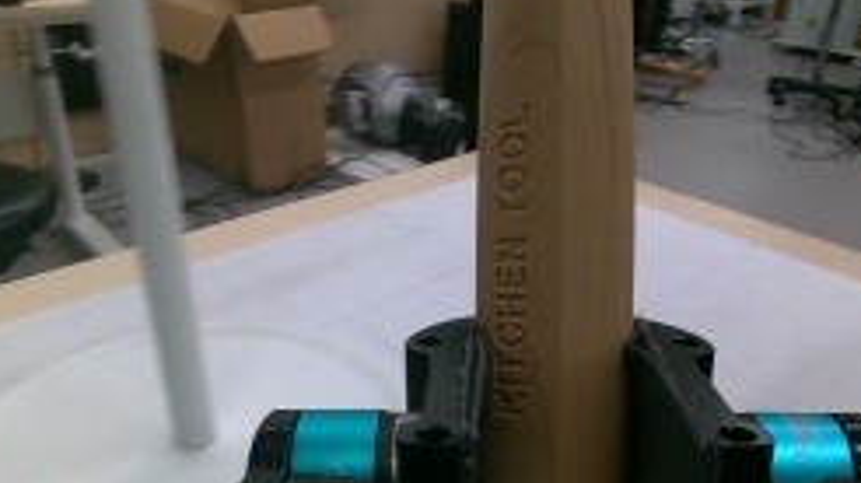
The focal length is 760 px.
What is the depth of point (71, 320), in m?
0.464
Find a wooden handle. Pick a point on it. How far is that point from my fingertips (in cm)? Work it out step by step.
Where the fingertips would meet: pixel (544, 400), depth ≈ 11.4 cm
Wooden handle: pixel (554, 309), depth ≈ 9.4 cm
Ahead = object depth − fingertip depth = 9.4 − 11.4 = -2.0 cm
Right of the fingertips ≈ 0.0 cm
Down from the fingertips ≈ -1.2 cm
Straight-line distance = √(ahead² + right² + down²) = √((-2.0)² + 0.0² + (-1.2)²) = 2.3 cm
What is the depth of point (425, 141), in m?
2.576
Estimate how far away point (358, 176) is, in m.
2.455
